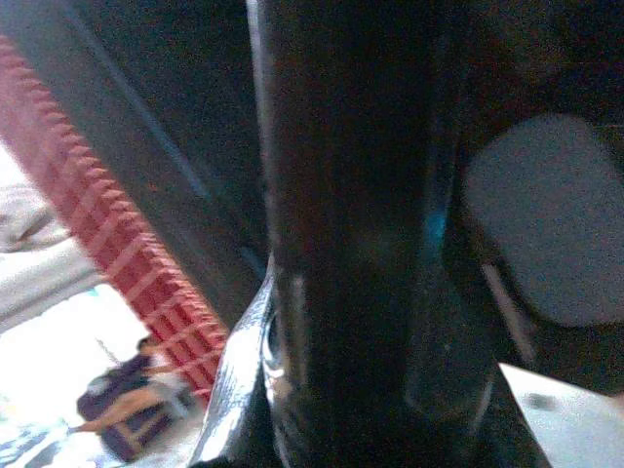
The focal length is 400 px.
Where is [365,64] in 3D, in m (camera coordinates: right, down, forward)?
(0.007, -0.022, 0.054)

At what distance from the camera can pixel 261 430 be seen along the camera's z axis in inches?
2.34

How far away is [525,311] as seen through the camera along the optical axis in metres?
0.904

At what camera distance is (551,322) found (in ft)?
2.814

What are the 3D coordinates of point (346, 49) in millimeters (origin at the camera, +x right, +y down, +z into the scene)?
(4, -24, 52)

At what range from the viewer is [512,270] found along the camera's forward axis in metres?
0.900

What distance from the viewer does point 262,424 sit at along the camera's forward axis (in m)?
0.060

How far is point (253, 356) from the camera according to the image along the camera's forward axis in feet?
0.213

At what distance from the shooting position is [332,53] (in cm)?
5.2

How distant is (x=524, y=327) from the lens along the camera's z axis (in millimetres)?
912

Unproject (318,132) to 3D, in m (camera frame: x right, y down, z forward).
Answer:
(0.001, -0.014, 0.057)

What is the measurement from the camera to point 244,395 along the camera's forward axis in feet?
0.200
